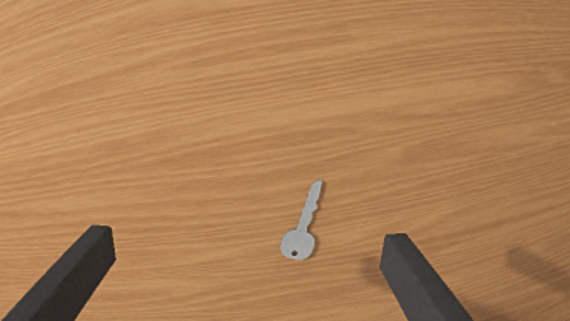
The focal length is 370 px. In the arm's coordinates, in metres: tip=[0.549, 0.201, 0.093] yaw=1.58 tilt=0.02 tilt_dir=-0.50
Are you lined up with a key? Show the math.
Key: pixel (300, 232)
Where the gripper would land: (254, 167)
Offset right in the image ≈ 0.029 m
Offset up in the image ≈ -0.039 m
Image right, in the arm's axes = (cos(yaw), sin(yaw)) = (cos(1.58), sin(1.58)) = (-0.009, 1.000)
Image up, in the arm's axes = (-sin(yaw), cos(yaw)) = (-1.000, -0.009)
Move = offset right × image right + offset up × image up = 0.029 × (-0.009, 1.000) + (-0.039) × (-1.000, -0.009) = (0.039, 0.029) m
Goal = tip + move = (0.549, 0.201) + (0.039, 0.029) = (0.588, 0.230) m
Distance to move = √(0.039² + 0.029²) = 0.049 m
Lined up (within 0.02 m)? 0.049 ≥ 0.02, so no
